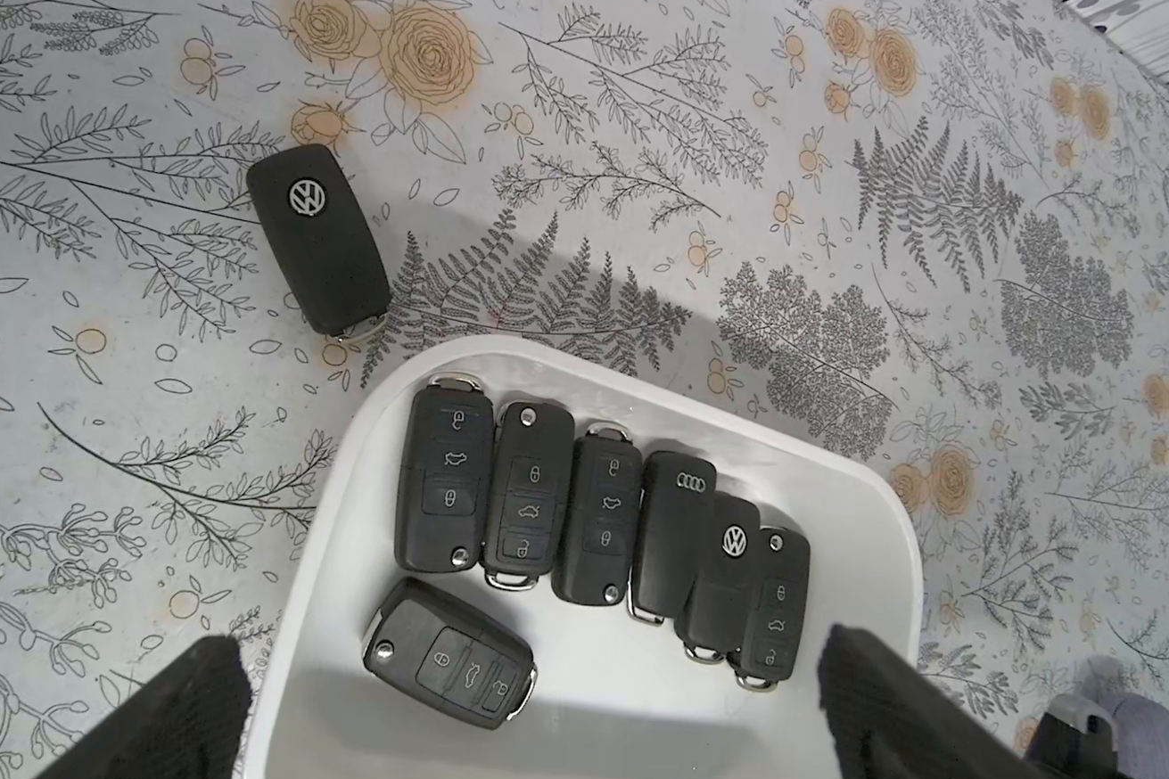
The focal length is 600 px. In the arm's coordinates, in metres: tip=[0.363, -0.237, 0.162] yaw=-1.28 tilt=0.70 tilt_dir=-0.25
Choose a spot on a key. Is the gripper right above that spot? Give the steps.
Key: pixel (438, 650)
Going straight down, the gripper lands at: (369, 500)
Gap right in the image ≈ 0.023 m
Gap up in the image ≈ -0.049 m
Image right, in the arm's axes = (cos(yaw), sin(yaw)) = (cos(-1.28), sin(-1.28)) = (0.287, -0.958)
Image up, in the arm's axes = (-sin(yaw), cos(yaw)) = (0.958, 0.287)
Move = gap right · image right + gap up · image up = 0.023 · (0.287, -0.958) + (-0.049) · (0.958, 0.287) = (-0.040, -0.036) m
Target = tip + move = (0.363, -0.237) + (-0.040, -0.036) = (0.323, -0.273) m
Length of the move = √((-0.040)² + (-0.036)²) = 0.054 m
Lined up (within 0.02 m)? 0.054 ≥ 0.02, so no
